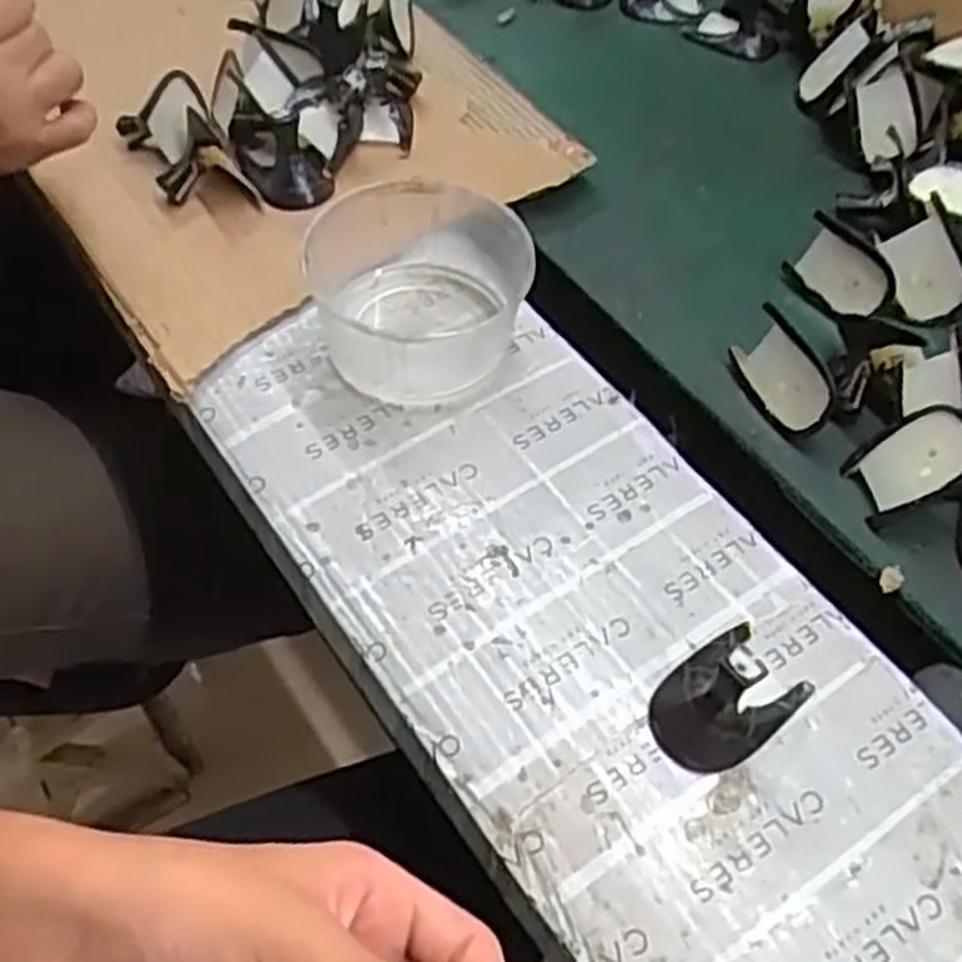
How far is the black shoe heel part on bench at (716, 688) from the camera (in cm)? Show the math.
Edge pixels: (761, 663), (668, 757)
Actual span ≈ 5.6 cm
Span in pixels = √((761 − 668)² + (757 − 663)²) = 132 px
Focal length ≈ 1000 px
Depth = focal length × actual span / span in pixels = 1000 × 5.6 / 132 = 42.4 cm
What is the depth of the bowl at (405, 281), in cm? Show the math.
Edge pixels: (304, 276), (535, 276)
Actual span ≈ 12.3 cm
Span in pixels = 535 − 304 = 231 px
Depth = focal length × actual span / span in pixels = 1000 × 12.3 / 231 = 53.2 cm
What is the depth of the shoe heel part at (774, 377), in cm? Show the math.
Edge pixels: (738, 345), (812, 432)
Actual span ≈ 6.3 cm
Span in pixels = √((812 − 738)² + (432 − 345)²) = 114 px
Depth = focal length × actual span / span in pixels = 1000 × 6.3 / 114 = 55.3 cm
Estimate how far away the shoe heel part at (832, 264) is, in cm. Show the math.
Edge pixels: (810, 241), (887, 304)
Actual span ≈ 5.9 cm
Span in pixels = √((887 − 810)² + (304 − 241)²) = 99 px
Depth = focal length × actual span / span in pixels = 1000 × 5.9 / 99 = 59.6 cm
